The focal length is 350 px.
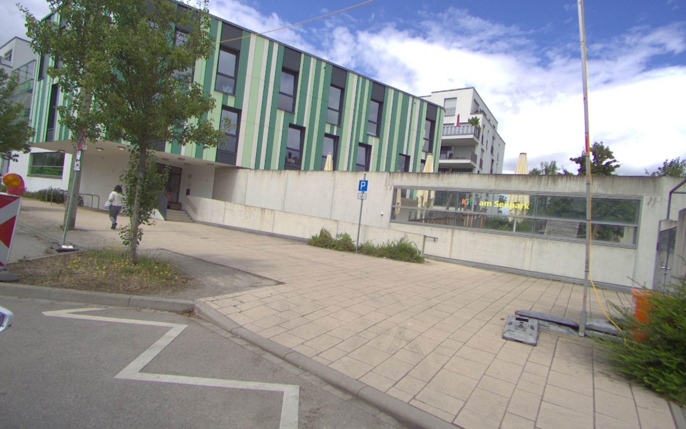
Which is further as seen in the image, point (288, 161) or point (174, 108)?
point (288, 161)

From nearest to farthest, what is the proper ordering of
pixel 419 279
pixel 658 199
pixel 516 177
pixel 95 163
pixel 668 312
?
pixel 668 312 → pixel 419 279 → pixel 658 199 → pixel 516 177 → pixel 95 163

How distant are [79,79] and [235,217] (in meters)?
12.8

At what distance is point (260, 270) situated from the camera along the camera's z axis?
25.5 feet

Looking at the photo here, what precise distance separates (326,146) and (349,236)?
12.5 m

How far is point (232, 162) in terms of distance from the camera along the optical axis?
20798mm

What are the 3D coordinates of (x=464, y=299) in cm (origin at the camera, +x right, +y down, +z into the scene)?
(238, 143, 702)

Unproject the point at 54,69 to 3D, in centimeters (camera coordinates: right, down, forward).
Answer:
(-455, -233, 552)

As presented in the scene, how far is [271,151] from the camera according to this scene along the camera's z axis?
21.9 m

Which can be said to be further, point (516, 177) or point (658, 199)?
point (516, 177)

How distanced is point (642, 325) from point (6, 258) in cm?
814

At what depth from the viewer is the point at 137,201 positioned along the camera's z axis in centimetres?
661

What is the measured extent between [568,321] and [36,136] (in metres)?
23.6

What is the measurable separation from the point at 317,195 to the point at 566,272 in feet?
35.6

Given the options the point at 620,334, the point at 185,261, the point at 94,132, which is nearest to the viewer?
the point at 620,334

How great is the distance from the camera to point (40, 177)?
3137 cm

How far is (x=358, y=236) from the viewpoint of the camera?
14064mm

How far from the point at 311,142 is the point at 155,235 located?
42.6 feet

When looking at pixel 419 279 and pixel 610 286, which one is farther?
pixel 610 286

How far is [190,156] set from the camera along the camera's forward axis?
19.5 metres

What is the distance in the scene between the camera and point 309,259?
410 inches

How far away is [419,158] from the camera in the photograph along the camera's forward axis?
2836 cm

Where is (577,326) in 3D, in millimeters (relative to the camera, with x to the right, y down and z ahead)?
(3579, 1515, 5414)
